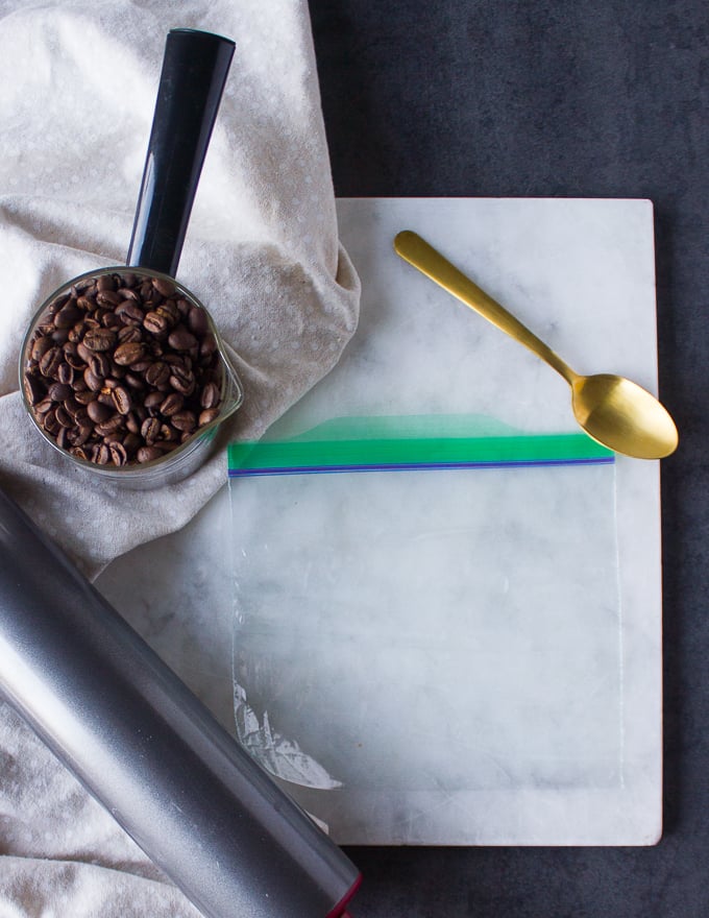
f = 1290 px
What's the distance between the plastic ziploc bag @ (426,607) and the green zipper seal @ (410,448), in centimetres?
It comes to 7.4 cm.

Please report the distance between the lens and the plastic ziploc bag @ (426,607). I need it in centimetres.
About 59.4 cm.

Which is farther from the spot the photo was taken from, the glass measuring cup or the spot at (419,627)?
The spot at (419,627), I'd say.

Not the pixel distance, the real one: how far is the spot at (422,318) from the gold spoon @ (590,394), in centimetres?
I'd say 8.6 cm.

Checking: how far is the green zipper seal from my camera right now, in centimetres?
The depth is 60.1 cm.

